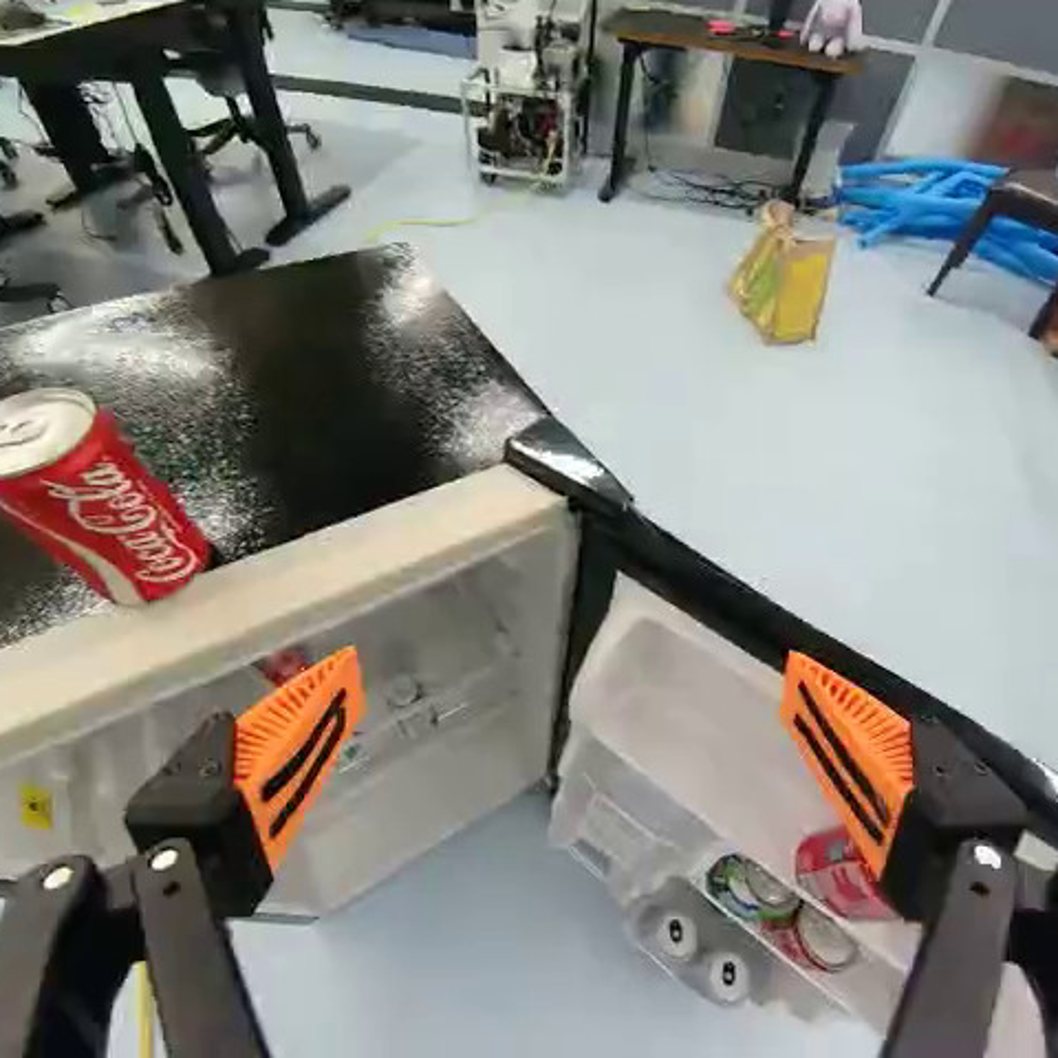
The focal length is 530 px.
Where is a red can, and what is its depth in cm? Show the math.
Position in the image: (84, 497)
Opposite edges: (42, 546), (129, 446)
Apparent size = √((129 − 42)² + (546 − 446)²) = 133 px
Real size ≈ 6.4 cm
Depth = focal length × real size ÷ apparent size = 530 × 6.4 ÷ 133 = 25.5 cm
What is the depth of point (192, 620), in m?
0.283
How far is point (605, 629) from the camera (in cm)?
36.0
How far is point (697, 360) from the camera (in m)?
1.878
